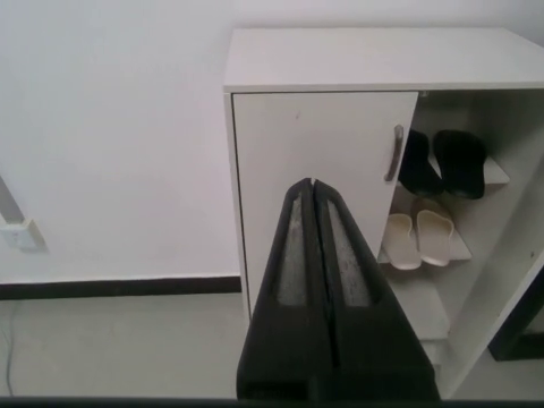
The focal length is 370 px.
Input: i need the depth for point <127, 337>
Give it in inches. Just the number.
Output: 43.7
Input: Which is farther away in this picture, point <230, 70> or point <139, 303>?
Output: point <139, 303>
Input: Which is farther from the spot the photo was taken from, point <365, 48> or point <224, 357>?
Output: point <224, 357>
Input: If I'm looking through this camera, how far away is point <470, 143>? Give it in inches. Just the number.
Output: 30.3
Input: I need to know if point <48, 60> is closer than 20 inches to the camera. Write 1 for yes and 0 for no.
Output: 0
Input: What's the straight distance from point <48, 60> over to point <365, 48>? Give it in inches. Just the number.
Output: 24.4
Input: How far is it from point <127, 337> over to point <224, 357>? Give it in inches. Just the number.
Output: 11.8
